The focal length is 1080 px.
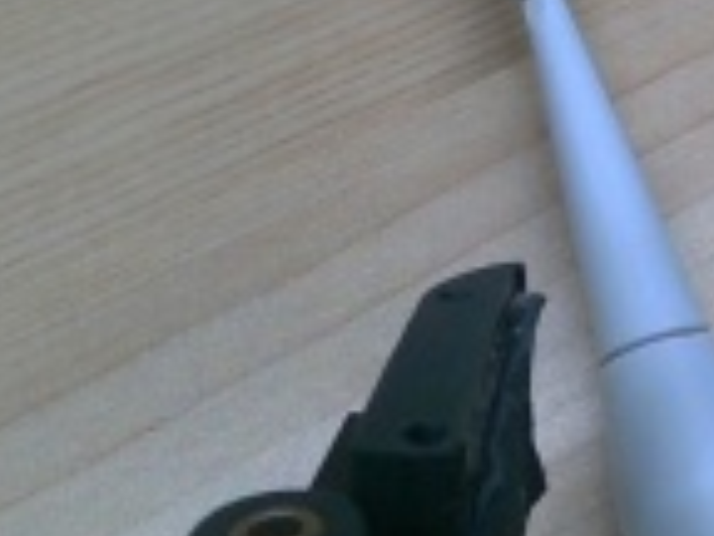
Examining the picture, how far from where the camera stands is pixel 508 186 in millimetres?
167

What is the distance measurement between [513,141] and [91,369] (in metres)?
0.071

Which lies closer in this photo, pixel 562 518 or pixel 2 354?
pixel 562 518

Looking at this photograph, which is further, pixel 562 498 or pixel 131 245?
pixel 131 245

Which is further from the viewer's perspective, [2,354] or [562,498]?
[2,354]

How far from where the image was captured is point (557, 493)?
5.94 inches

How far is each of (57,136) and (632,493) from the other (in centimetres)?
10.6

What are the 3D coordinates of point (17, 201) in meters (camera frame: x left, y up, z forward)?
(0.050, 0.010, 0.182)

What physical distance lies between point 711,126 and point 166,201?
0.085 m

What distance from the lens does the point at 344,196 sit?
17.2 cm

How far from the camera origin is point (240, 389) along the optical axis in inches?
6.51

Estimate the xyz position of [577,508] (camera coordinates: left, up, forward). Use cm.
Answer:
(-3.1, -3.4, 15.0)

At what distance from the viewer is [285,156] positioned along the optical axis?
176mm

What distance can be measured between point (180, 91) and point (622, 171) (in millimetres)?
73

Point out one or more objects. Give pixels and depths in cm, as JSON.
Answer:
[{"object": "toothbrush", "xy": [652, 364], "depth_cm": 13.8}]

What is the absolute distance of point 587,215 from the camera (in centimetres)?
15.1

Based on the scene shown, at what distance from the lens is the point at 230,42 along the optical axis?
18.4 cm

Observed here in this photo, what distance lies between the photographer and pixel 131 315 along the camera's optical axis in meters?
0.172
